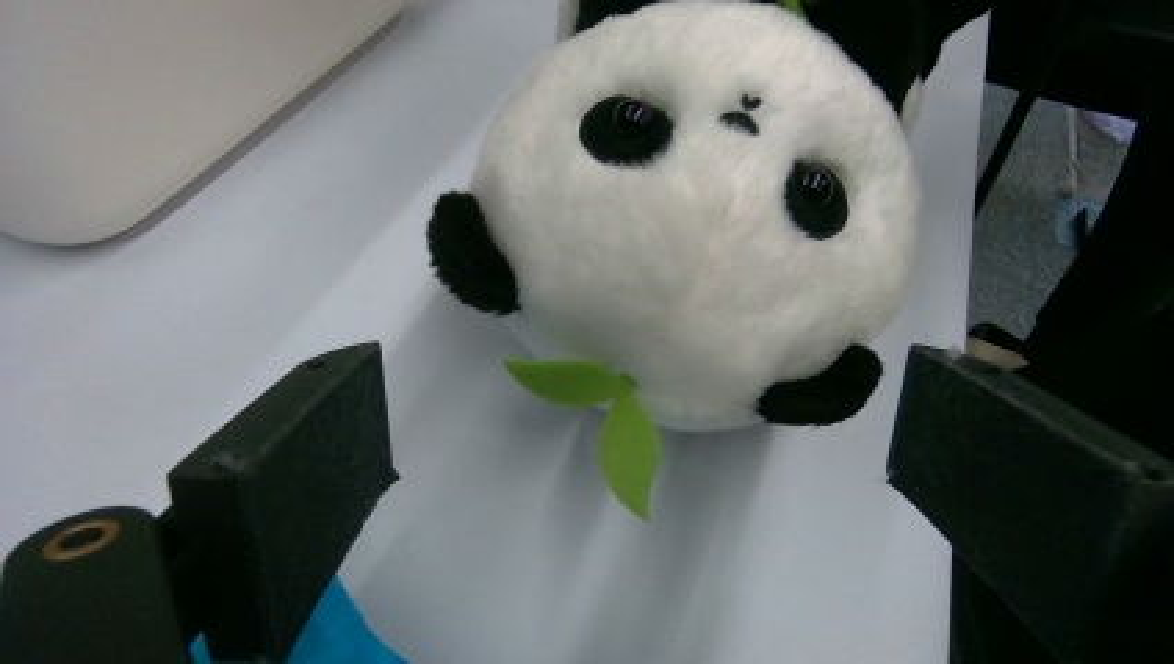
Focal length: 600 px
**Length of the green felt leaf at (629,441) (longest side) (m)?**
0.028 meters

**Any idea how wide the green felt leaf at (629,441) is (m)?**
0.016 meters

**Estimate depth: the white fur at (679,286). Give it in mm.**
145 millimeters

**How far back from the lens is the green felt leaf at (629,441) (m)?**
0.161 meters

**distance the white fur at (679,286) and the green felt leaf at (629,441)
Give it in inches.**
1.8 inches

